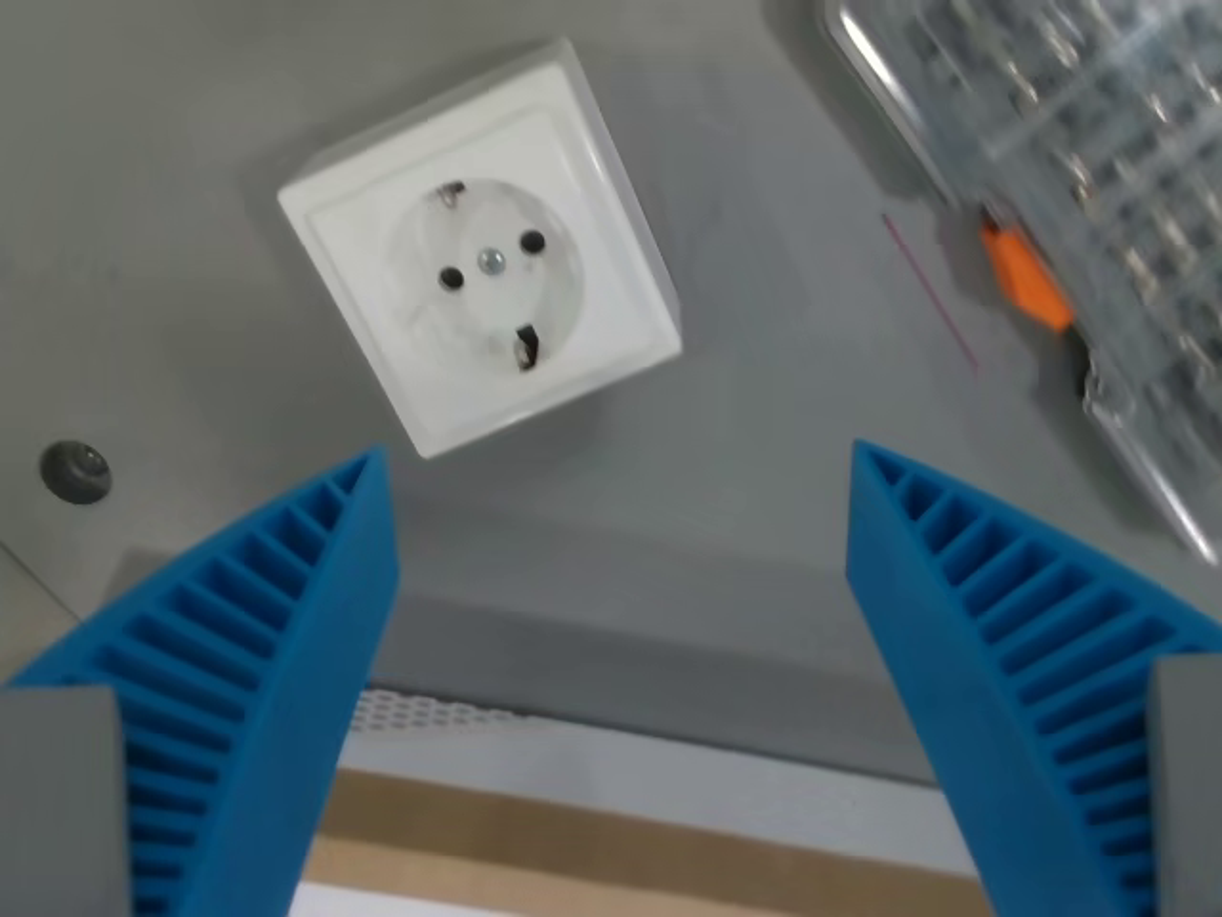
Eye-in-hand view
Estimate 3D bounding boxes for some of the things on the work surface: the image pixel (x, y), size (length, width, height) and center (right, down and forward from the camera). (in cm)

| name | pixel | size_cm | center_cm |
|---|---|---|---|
| white power socket | [489, 249] | [6.2, 6.1, 5.1] | [-2.4, -4.7, 24.7] |

